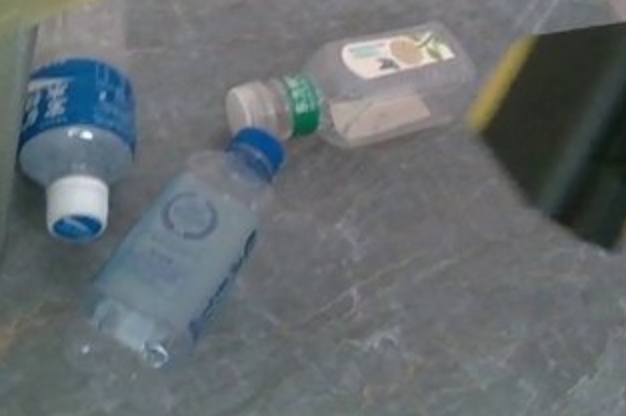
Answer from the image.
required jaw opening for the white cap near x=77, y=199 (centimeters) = 3.0
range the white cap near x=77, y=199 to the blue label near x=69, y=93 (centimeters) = 5.7
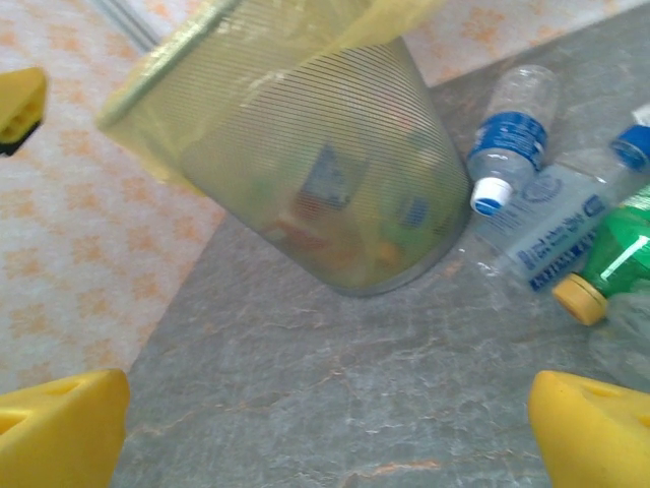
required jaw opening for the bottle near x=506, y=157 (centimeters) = 5.9
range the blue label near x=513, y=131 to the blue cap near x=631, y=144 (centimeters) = 8.8
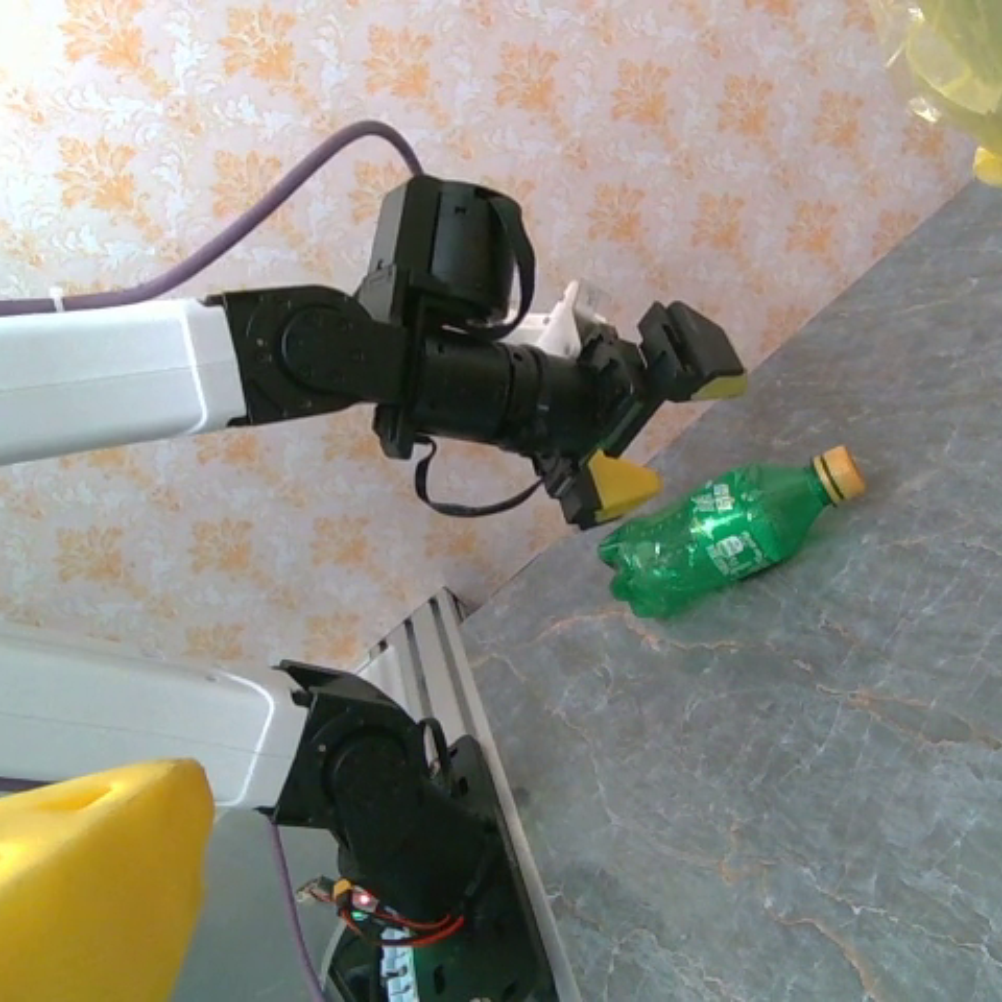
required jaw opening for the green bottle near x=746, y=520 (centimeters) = 6.0
